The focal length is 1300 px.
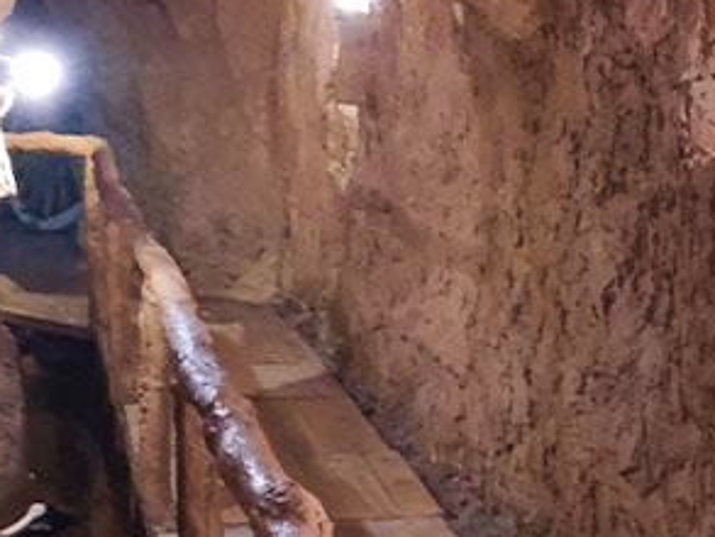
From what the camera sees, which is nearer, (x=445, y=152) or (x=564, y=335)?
(x=564, y=335)

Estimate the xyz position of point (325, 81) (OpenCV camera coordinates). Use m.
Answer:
(-0.15, -0.95, 6.68)

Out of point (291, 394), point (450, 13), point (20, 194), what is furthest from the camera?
point (20, 194)

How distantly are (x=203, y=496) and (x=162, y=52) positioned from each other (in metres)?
5.12

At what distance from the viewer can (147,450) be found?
500cm

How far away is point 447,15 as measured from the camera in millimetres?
4971

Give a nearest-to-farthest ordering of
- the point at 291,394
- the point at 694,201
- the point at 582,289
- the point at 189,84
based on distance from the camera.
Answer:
the point at 694,201 < the point at 582,289 < the point at 291,394 < the point at 189,84

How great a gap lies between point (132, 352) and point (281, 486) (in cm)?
344

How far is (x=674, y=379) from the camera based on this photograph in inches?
144

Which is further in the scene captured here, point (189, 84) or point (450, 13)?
point (189, 84)

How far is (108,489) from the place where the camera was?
654 centimetres

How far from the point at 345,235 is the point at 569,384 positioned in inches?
96.3

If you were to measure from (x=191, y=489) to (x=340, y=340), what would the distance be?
2.85 metres

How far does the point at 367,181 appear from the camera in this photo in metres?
6.14

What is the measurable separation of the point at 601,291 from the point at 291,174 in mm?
3582

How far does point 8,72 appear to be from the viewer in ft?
16.8

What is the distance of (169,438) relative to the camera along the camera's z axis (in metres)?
4.96

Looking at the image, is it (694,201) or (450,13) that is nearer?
(694,201)

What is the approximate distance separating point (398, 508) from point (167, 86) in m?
4.11

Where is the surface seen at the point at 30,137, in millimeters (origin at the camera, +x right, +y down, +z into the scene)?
(-1521, -614, 6317)

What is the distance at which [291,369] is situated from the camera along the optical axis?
21.2ft

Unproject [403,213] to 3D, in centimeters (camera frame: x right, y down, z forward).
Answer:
(21, -24, 572)

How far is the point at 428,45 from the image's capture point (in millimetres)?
5245
